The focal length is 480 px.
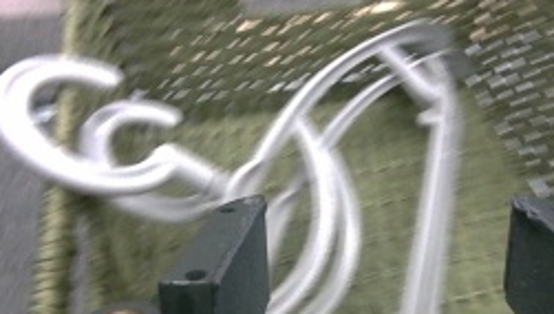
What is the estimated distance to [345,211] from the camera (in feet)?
0.81

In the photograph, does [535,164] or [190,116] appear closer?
[535,164]

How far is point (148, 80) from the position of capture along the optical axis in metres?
0.33

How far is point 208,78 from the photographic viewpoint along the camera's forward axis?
0.34m

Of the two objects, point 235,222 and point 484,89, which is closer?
point 235,222

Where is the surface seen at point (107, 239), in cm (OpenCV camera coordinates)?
(-7.3, 3.6, 21.9)

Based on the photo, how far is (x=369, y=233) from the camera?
277 mm

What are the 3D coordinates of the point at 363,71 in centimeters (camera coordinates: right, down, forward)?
(6.4, -6.2, 35.1)

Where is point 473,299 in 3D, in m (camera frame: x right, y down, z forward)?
(0.108, 0.078, 0.246)

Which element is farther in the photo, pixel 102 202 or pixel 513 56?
pixel 513 56

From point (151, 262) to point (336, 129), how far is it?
0.413 ft

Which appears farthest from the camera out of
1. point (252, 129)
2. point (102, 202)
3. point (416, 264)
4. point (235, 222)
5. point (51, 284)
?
point (252, 129)

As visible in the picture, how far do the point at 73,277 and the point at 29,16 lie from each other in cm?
161.0

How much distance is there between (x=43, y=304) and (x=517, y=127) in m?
0.28

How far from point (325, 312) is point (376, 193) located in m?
0.10

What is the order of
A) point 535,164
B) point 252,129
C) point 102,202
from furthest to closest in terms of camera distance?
point 252,129
point 535,164
point 102,202

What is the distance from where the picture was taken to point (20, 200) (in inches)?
41.69

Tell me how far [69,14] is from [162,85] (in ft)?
0.33

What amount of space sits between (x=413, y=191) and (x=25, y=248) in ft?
2.95

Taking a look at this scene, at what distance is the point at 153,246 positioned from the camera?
0.28m

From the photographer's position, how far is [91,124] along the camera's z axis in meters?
0.20

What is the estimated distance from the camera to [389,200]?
29.1cm

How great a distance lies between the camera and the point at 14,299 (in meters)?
0.91
